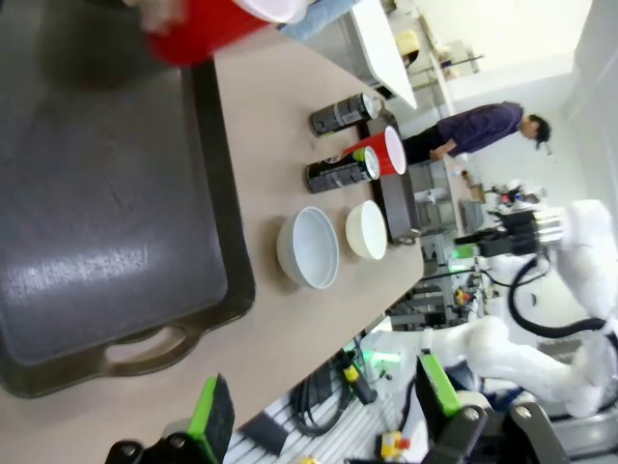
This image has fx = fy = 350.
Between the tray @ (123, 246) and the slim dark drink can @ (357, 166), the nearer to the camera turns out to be the tray.
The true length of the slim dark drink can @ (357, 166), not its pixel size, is 120 mm.
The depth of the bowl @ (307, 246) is 518 mm.
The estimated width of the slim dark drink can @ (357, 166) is 46 mm.
